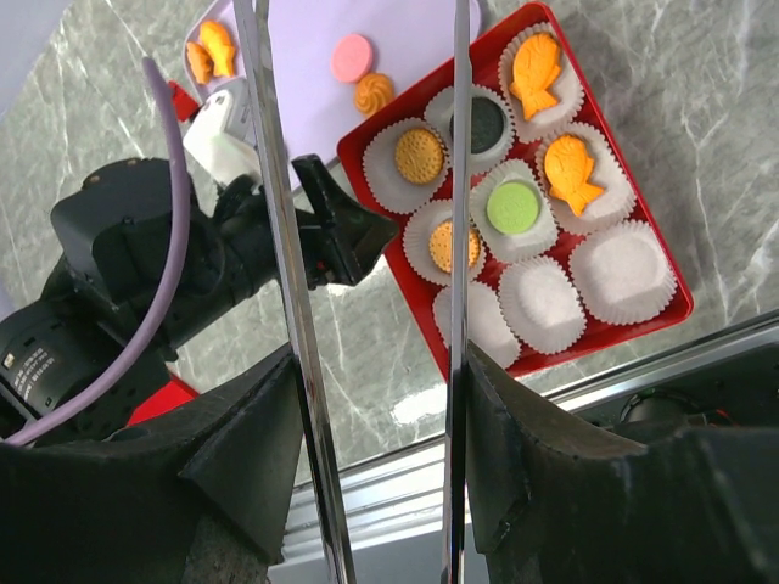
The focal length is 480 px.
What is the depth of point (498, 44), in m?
0.37
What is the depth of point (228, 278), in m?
0.31
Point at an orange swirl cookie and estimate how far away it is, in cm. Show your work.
Location: (374, 91)
Edges: (357, 108), (388, 77)
Size in the image = sqrt((388 - 357)^2 + (108 - 77)^2) = 44 px
True size: about 4.0 cm
Depth = focal length * true size / size in the image = 480 * 4.0 / 44 = 43.6 cm
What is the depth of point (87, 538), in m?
0.05
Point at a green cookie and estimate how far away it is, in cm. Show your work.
Location: (513, 206)
Edges: (487, 208), (538, 208)
Size in the image = 538 - 487 = 51 px
True size: about 4.3 cm
Depth = focal length * true size / size in the image = 480 * 4.3 / 51 = 40.5 cm
